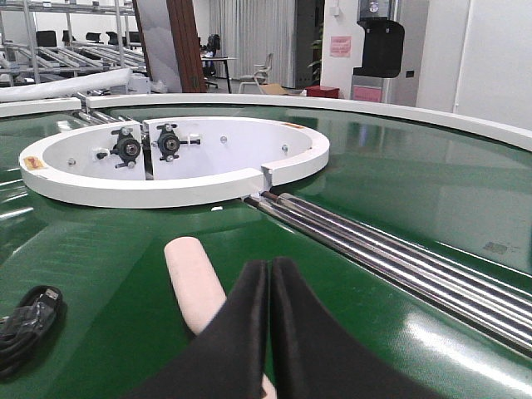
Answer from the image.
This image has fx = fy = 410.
Sideways distance, fingertips to the broom in millimeters?
=> left 59
Along the direction of approach, how far does the broom lie ahead of the tips in millimeters? Number only.
=> 203
